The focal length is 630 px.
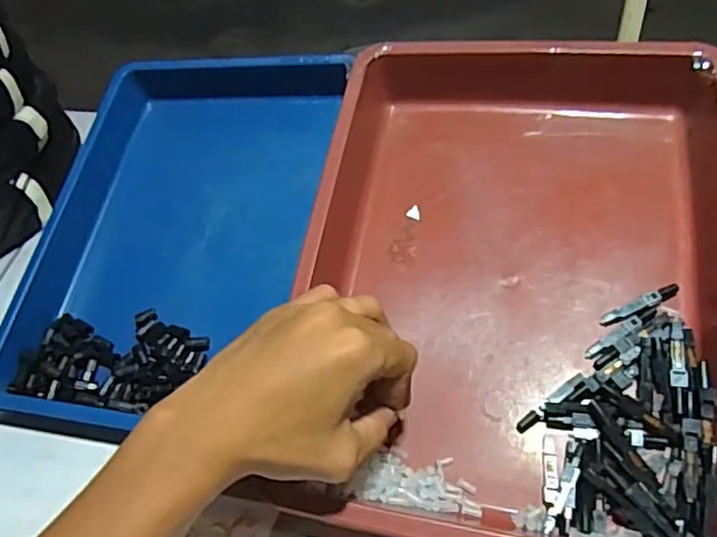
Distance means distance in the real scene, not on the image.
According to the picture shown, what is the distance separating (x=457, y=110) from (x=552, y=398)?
0.787 ft

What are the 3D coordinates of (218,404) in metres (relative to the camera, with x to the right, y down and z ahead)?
(-0.064, 0.062, 0.289)

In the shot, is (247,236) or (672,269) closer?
(672,269)

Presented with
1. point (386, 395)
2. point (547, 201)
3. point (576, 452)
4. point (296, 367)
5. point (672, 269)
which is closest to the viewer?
point (296, 367)

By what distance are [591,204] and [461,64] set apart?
15.1 centimetres

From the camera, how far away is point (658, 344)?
1.287 feet

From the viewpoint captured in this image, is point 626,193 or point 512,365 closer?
point 512,365

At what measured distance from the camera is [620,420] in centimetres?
38.1

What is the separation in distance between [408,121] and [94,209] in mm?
273

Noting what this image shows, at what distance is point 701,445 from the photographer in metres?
0.357

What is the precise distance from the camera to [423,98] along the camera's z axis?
1.689ft

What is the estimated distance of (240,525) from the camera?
383mm

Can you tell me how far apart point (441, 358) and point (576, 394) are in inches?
3.36

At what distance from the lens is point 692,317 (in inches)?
15.73

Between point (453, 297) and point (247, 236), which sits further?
point (247, 236)

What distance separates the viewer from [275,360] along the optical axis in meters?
0.302

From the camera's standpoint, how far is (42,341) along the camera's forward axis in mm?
476

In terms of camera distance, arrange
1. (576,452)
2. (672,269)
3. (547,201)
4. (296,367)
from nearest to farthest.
(296,367), (576,452), (672,269), (547,201)

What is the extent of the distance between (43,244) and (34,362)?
92 millimetres

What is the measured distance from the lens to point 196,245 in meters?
0.503

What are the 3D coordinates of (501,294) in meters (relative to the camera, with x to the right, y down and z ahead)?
(0.098, 0.017, 0.437)

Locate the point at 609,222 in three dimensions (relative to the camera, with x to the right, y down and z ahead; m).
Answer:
(0.176, -0.033, 0.448)

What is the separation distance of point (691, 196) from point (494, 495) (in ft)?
0.784
